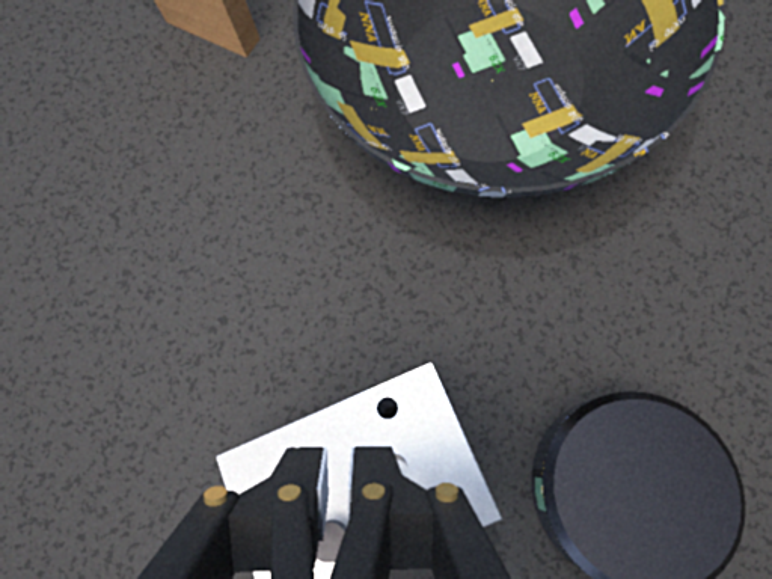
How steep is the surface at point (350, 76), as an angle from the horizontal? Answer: ~47 deg
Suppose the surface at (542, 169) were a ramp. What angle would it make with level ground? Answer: ~44 deg
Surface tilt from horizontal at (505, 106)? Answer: ~0 deg
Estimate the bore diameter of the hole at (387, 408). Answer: ~1 centimeter
